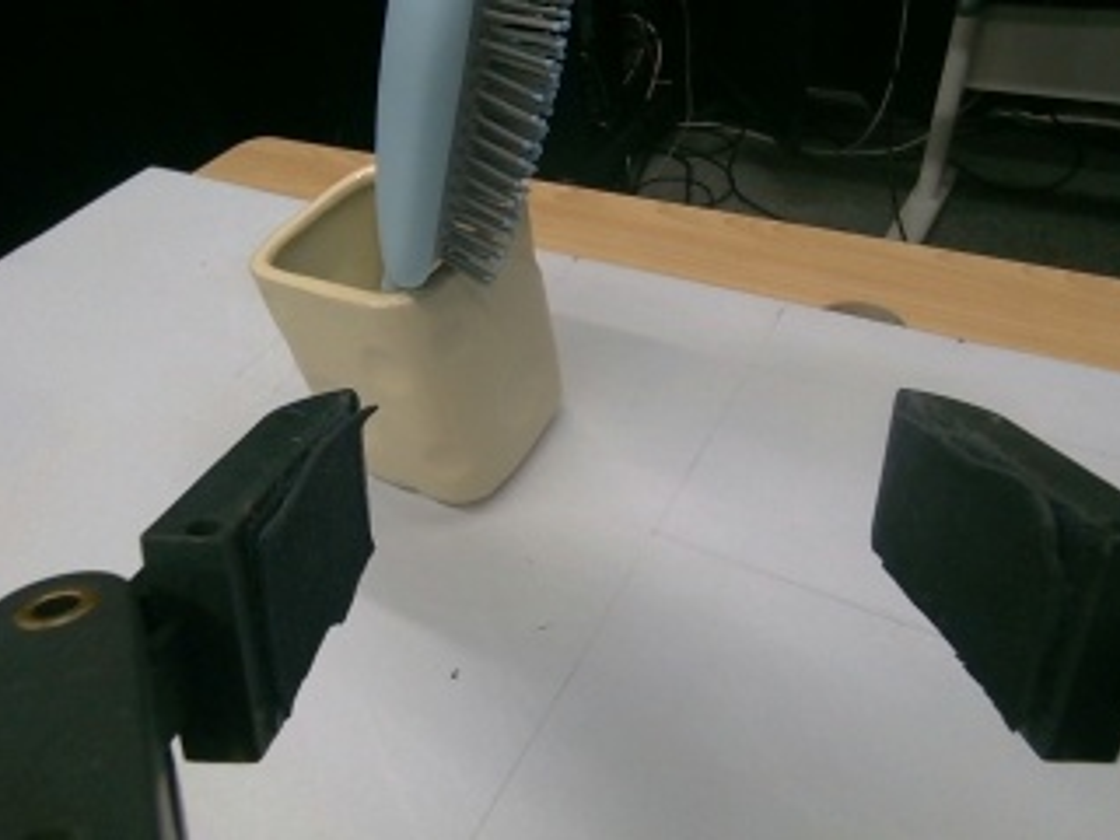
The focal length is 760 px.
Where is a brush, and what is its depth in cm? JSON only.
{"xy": [474, 50], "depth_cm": 16.9}
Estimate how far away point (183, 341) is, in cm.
42.6
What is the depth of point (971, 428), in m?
0.09
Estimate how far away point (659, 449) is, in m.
0.32
